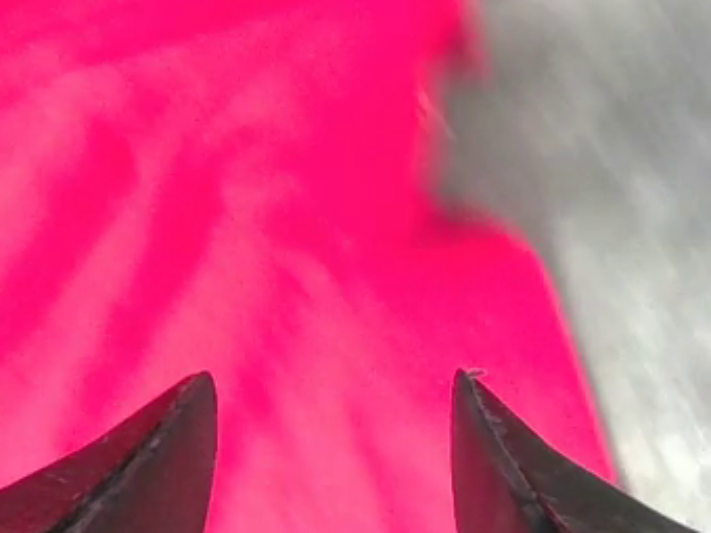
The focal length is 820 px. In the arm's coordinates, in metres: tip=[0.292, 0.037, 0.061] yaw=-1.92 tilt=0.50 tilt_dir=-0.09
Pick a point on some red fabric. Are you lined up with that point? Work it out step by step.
Red fabric: at (53, 86)
Spot straight below the gripper: (371, 289)
Offset right in the image ≈ -0.074 m
Offset up in the image ≈ 0.048 m
Image right, in the arm's axes = (cos(yaw), sin(yaw)) = (cos(-1.92), sin(-1.92)) = (-0.342, -0.940)
Image up, in the arm's axes = (-sin(yaw), cos(yaw)) = (0.940, -0.342)
Move = offset right × image right + offset up × image up = -0.074 × (-0.342, -0.940) + 0.048 × (0.940, -0.342) = (0.070, 0.053) m
Goal = tip + move = (0.292, 0.037) + (0.070, 0.053) = (0.362, 0.090) m
Length of the move = √(0.070² + 0.053²) = 0.088 m
Lined up (within 0.02 m)? 0.088 ≥ 0.02, so no
